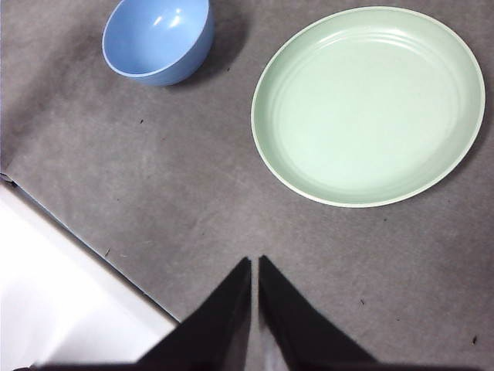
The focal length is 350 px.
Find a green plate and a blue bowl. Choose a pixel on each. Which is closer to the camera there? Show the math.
Green plate: at (369, 102), depth ≈ 33.7 cm
Blue bowl: at (157, 40), depth ≈ 44.2 cm
Depths: 33.7 < 44.2
Closer to the camera: green plate
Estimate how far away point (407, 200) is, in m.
0.301
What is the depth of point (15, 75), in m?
0.528
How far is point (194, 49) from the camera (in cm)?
36.6
